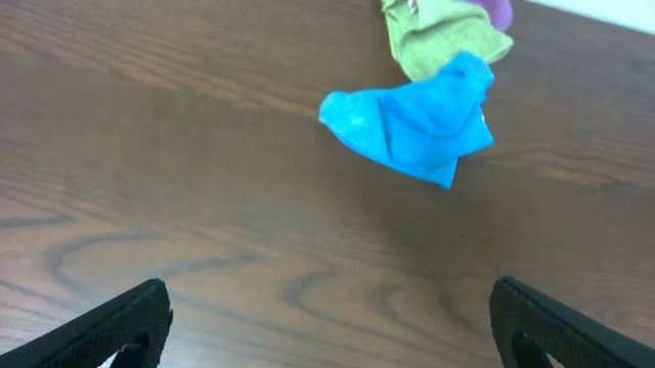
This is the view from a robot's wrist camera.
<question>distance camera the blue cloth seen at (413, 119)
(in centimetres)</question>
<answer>about 41.5 centimetres</answer>
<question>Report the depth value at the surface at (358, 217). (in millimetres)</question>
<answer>about 386 millimetres</answer>
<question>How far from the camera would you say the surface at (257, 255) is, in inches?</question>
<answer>about 13.9 inches</answer>
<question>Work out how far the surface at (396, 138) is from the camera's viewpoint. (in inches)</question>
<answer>about 16.3 inches</answer>
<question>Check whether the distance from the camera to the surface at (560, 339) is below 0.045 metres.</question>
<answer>no</answer>
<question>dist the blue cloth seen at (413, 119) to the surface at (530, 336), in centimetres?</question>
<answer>about 36.3 centimetres</answer>
